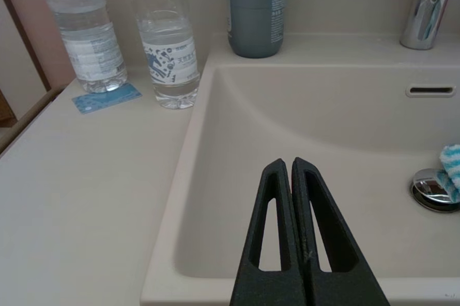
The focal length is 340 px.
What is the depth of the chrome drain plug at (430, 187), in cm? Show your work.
Physical size ≈ 6.2 cm
Endpoints: (419, 170), (447, 212)
Size in the image = √((447 - 419)² + (212 - 170)²) = 50 px
Distance from the camera = focal length · physical size / size in the image = 340 · 6.2 / 50 = 42.2 cm
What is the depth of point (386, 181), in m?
0.436
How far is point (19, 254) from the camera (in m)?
0.278
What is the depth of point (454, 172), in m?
0.394
